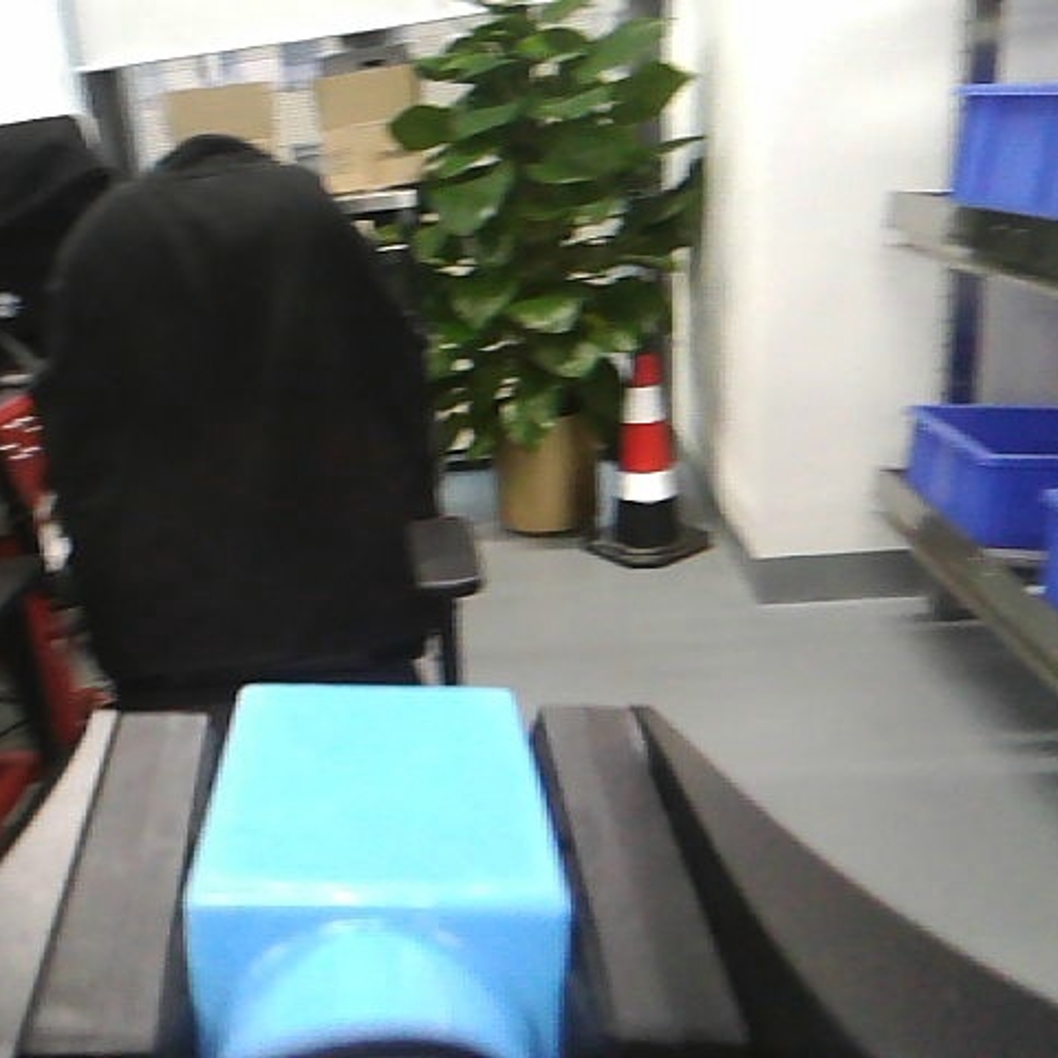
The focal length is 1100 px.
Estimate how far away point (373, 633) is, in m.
1.512
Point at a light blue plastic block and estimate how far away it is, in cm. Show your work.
Location: (375, 893)
Endpoints: (192, 871), (563, 871)
Size in the image = 563 - 192 = 371 px
Actual size ≈ 2.9 cm
Depth = focal length * actual size / size in the image = 1100 * 2.9 / 371 = 8.6 cm
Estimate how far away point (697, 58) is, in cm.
254.7
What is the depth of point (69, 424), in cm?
148.9
